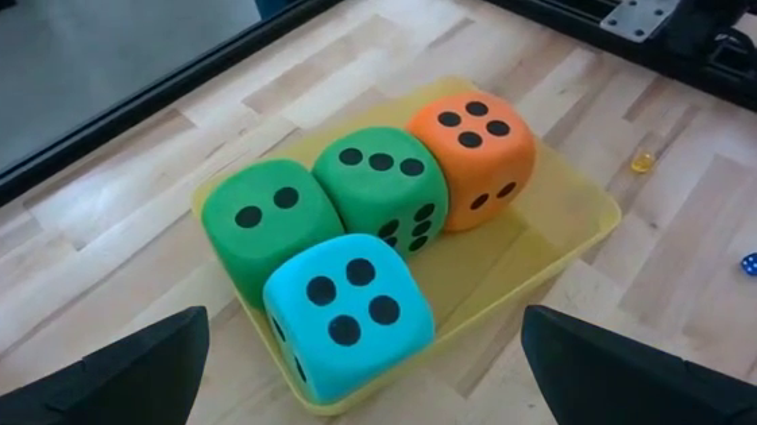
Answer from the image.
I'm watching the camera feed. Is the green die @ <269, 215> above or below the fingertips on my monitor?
above
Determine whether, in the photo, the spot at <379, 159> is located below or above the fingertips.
above
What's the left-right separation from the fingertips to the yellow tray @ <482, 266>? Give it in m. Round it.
right 0.11
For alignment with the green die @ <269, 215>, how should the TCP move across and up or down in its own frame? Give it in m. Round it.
left 0.05, then down 0.02
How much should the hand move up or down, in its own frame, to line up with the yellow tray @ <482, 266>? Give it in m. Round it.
down 0.08
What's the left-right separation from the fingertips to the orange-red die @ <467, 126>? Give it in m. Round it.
right 0.09
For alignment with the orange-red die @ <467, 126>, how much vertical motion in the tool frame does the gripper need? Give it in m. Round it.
up 0.03
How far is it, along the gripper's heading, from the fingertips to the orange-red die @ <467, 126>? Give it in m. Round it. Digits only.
0.23
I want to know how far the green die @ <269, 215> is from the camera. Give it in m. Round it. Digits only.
0.28
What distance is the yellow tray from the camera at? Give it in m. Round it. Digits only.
0.35
